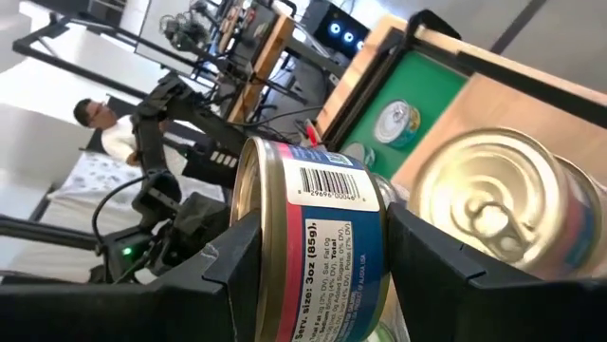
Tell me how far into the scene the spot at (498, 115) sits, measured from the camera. About 0.255 meters
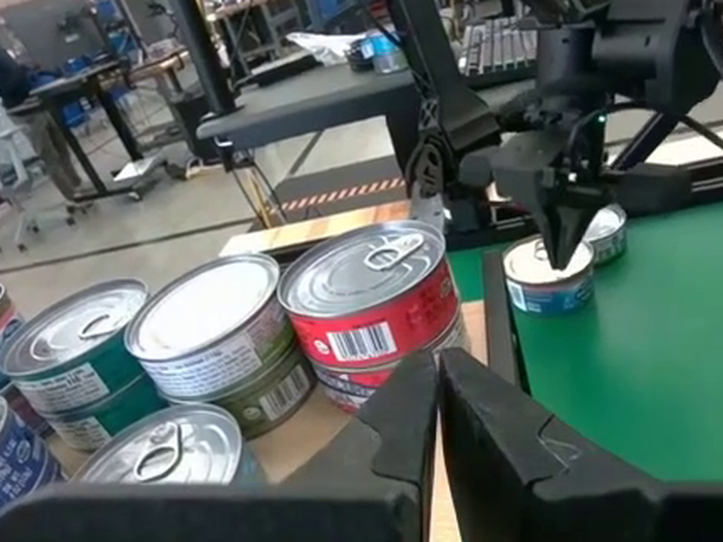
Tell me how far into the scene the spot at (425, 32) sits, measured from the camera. About 0.561 meters
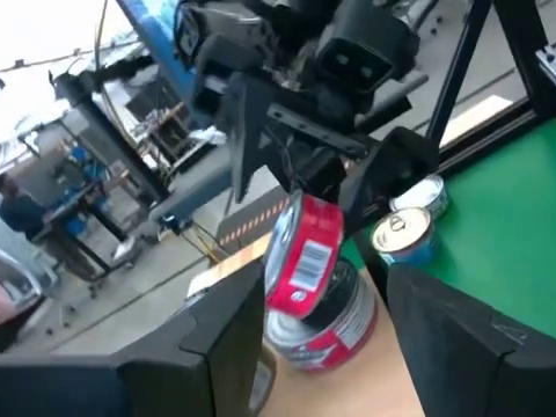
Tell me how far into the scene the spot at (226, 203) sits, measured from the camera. About 3.896 meters
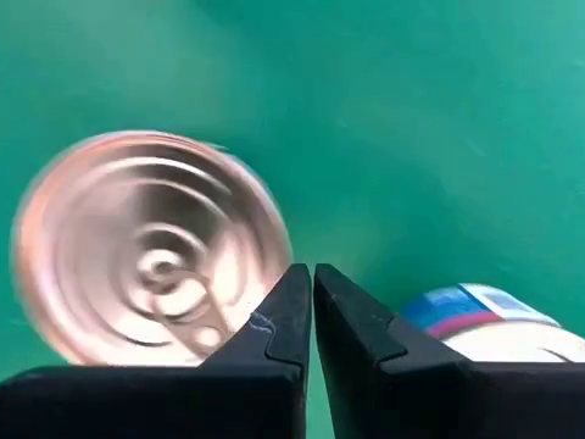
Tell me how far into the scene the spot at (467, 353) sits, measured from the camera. About 0.128 meters
